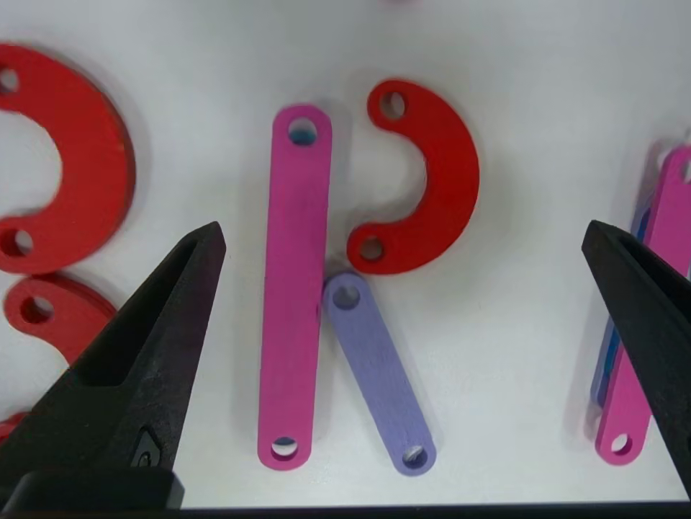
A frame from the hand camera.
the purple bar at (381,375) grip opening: 1.9 cm
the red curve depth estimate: 16.5 cm
